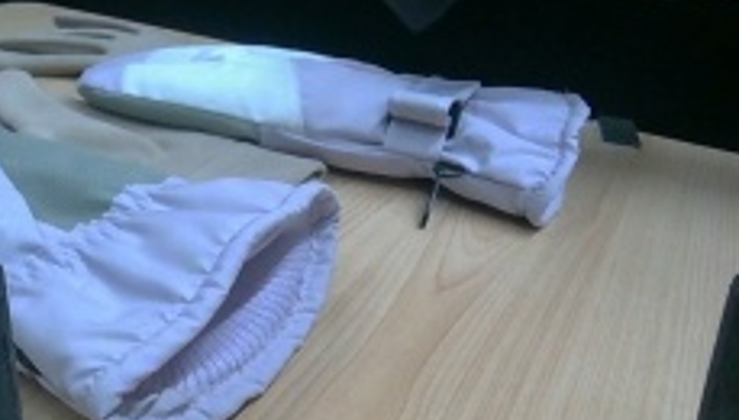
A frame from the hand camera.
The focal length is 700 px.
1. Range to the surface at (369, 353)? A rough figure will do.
21 cm
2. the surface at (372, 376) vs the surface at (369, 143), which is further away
the surface at (369, 143)
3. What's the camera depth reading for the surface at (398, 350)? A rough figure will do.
22 cm
